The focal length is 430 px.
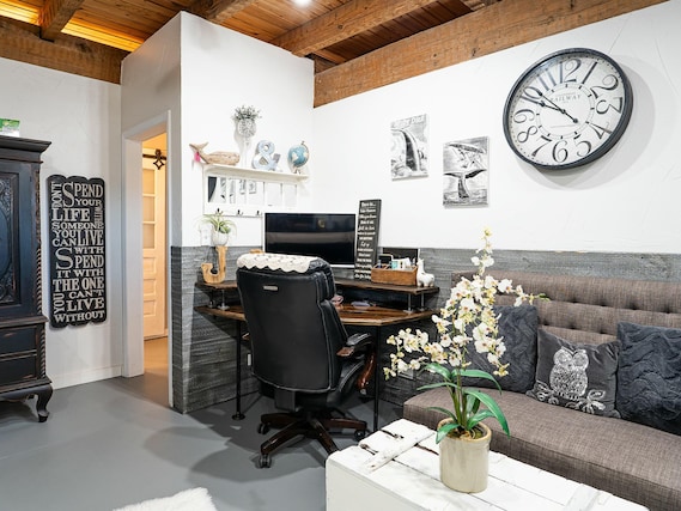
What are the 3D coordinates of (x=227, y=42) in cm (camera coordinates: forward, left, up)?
(333, 88, 167)

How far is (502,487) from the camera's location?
4.68 feet

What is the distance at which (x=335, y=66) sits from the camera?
12.9ft

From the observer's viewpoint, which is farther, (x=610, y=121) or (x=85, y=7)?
(x=85, y=7)

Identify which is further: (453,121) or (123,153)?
(123,153)

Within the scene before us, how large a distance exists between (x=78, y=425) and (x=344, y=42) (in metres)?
3.74

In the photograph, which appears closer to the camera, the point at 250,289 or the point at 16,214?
the point at 250,289

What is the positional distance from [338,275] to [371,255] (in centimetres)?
43

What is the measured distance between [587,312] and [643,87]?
48.0 inches

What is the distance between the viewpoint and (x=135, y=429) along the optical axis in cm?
287

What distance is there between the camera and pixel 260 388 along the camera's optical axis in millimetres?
2506

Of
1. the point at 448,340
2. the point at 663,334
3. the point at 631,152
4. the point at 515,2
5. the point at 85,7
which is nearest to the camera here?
the point at 448,340

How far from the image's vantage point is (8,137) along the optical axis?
288 cm

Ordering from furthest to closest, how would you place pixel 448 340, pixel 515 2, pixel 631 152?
pixel 515 2
pixel 631 152
pixel 448 340

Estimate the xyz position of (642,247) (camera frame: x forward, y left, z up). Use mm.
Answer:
(2279, -1600, 45)

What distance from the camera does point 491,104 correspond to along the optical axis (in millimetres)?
2832

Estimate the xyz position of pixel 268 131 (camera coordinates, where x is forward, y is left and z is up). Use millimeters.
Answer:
(3641, 617, 1068)

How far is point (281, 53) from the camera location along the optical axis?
3708 mm

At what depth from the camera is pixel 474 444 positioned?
1.35 meters

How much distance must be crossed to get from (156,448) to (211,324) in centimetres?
96

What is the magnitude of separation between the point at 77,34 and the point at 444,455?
4505 mm

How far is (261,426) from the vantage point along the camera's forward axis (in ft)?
9.34

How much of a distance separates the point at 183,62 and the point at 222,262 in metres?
1.48
